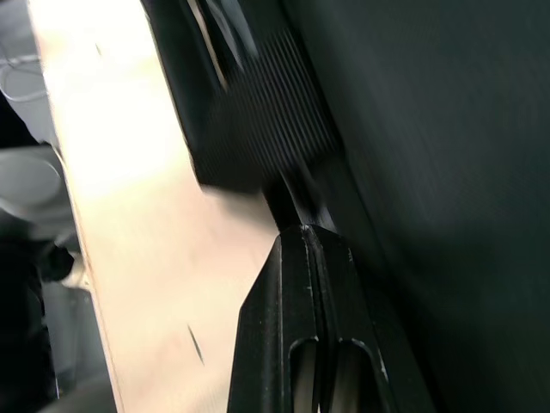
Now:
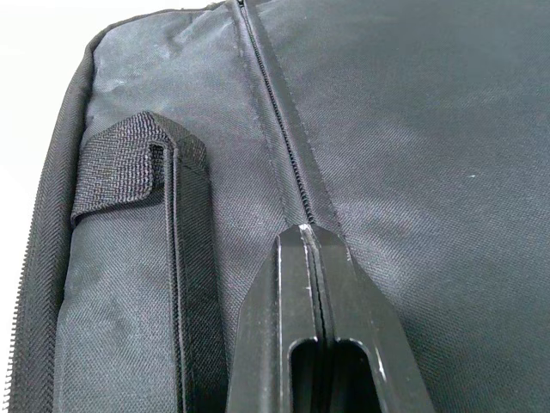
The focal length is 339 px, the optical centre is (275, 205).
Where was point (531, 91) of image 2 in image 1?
out of view
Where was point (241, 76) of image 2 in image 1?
out of view
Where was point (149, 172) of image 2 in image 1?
out of view
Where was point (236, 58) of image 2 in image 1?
out of view
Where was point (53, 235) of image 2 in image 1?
out of view
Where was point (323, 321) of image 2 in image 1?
on the gripper
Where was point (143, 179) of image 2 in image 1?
out of view
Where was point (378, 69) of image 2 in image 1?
out of view
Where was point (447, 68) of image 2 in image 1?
out of view
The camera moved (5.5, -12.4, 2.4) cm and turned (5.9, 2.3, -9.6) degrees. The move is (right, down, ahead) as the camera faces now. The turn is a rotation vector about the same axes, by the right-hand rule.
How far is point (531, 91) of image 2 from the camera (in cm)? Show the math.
Same point in image 1: out of view, so can't triangulate
Depth: about 12.6 cm
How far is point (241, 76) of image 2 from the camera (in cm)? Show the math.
Same point in image 1: out of view, so can't triangulate
Depth: about 15.2 cm
